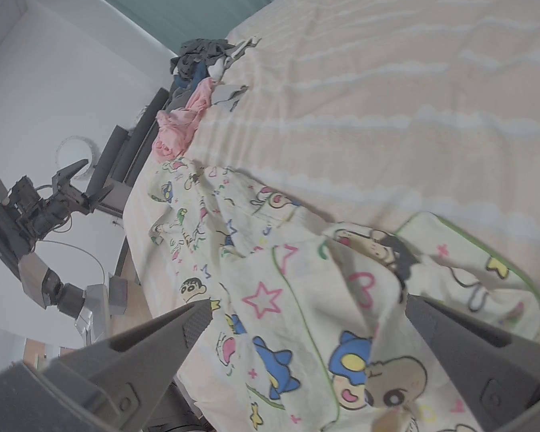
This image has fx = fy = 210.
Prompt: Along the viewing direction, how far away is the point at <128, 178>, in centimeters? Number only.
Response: 215.9

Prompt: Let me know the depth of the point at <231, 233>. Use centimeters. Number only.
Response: 20.3

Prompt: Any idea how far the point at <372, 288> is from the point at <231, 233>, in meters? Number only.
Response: 0.138

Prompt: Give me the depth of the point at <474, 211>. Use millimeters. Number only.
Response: 93

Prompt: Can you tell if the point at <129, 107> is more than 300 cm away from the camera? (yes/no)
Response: No

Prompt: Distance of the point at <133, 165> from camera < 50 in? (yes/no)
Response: No

